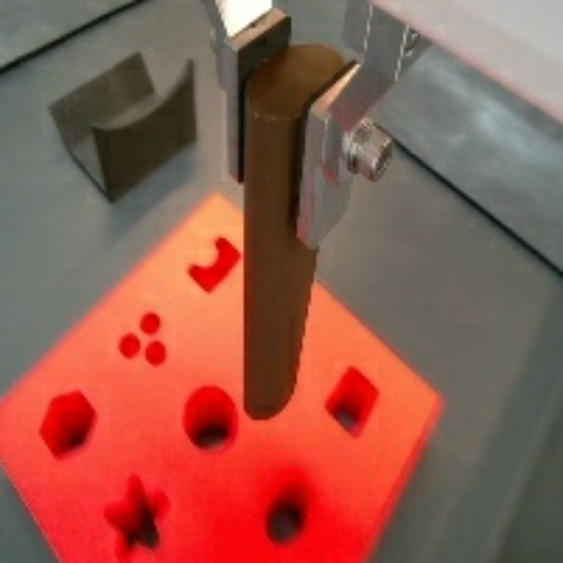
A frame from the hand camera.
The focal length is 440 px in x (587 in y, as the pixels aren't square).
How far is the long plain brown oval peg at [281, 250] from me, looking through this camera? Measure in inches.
5.9 in
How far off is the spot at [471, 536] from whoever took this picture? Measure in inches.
12.9 in
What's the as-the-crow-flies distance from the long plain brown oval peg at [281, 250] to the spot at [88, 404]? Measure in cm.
21.2 cm
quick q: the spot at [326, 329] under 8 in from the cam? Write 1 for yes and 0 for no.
0
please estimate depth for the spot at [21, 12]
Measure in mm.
522 mm
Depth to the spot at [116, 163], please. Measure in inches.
16.6 in
